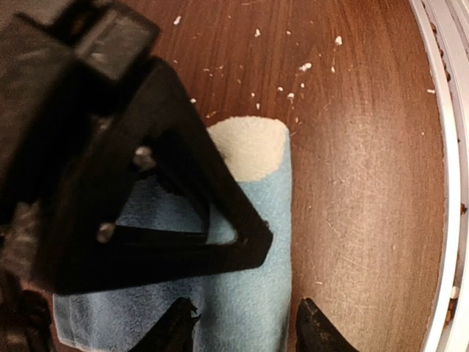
Report the towel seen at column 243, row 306's offset above or below the gripper's aim line in the tool frame.
0.003 meters up
